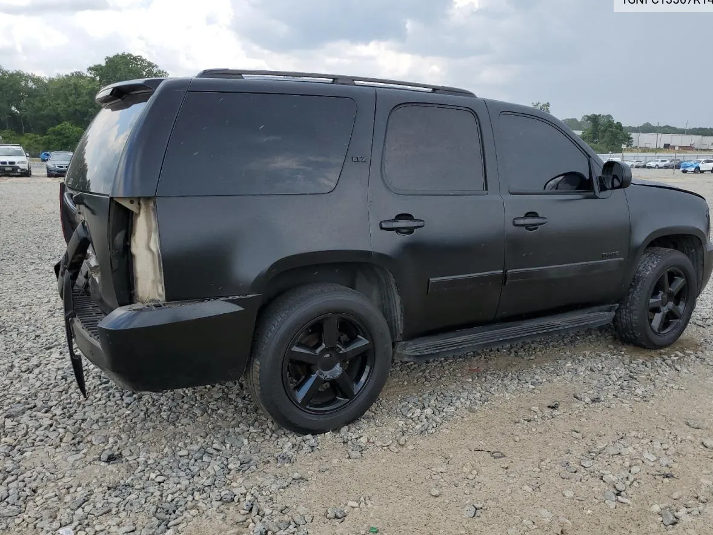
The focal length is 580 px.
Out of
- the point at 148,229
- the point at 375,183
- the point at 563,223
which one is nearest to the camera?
the point at 148,229

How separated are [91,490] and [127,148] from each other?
5.28ft

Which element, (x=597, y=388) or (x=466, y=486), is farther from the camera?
(x=597, y=388)

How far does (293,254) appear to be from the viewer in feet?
9.83

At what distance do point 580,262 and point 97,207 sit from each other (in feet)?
9.97

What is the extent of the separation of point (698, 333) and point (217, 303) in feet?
14.0

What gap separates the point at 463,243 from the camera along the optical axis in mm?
3519

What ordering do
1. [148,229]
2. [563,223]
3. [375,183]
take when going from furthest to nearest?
[563,223] → [375,183] → [148,229]

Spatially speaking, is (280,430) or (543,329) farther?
(543,329)

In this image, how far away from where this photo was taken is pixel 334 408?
327cm

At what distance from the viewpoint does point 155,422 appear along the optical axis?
3407 millimetres

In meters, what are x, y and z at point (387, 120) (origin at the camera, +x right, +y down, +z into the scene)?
(0.18, -0.85, 3.38)

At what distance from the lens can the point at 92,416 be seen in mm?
3477

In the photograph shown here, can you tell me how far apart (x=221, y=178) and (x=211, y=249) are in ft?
1.17

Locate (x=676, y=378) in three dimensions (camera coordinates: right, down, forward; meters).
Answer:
(2.25, 0.78, 4.06)

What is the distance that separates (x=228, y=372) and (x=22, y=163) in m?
27.9

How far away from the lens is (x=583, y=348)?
4.66 meters

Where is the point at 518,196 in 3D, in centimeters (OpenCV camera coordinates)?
(105, -46, 377)

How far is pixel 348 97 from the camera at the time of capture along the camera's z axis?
3.29 metres

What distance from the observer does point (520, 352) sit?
15.0ft

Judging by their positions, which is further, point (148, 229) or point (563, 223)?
point (563, 223)

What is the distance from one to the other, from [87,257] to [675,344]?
174 inches

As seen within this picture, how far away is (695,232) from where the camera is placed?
15.0 ft
